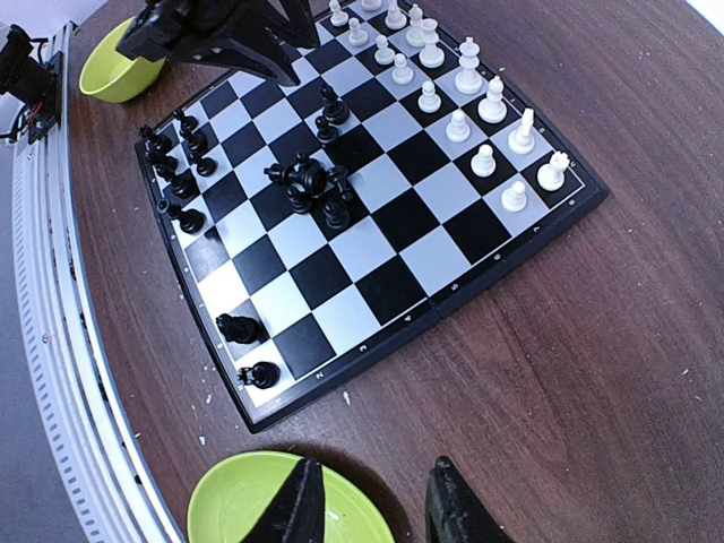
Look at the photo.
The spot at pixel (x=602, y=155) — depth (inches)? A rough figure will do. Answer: Its depth is about 9 inches.
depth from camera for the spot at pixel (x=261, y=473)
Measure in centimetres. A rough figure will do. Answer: The camera is 22 centimetres from the spot at pixel (x=261, y=473).
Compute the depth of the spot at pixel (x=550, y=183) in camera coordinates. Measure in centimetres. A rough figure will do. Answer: Looks like 22 centimetres.
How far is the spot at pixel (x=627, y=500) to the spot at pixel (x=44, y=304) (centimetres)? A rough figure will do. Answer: I get 54 centimetres.
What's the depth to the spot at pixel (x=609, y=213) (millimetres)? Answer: 228 millimetres from the camera.
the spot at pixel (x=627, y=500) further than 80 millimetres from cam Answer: yes
